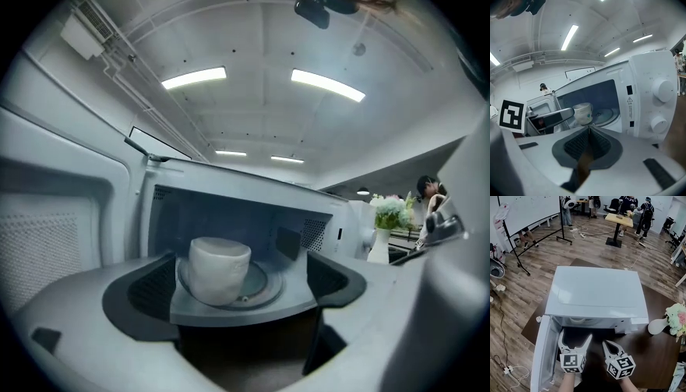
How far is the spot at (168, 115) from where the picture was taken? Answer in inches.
108.1 inches
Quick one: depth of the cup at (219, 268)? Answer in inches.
5.5 inches
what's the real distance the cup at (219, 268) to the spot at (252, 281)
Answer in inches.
5.6 inches
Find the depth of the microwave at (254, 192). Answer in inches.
5.8 inches
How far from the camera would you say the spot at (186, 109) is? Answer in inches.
127.1 inches
